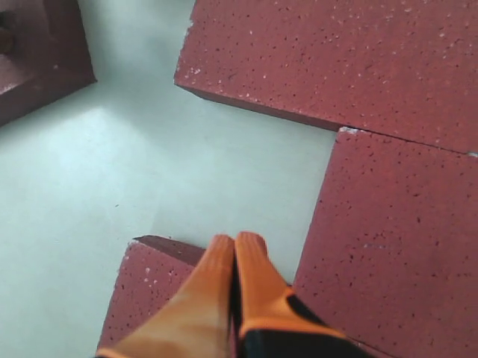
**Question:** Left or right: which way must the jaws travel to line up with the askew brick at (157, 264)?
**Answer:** left

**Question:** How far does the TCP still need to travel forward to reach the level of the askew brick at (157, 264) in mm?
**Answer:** 121

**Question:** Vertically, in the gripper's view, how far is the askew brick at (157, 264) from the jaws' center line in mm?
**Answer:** 87 down

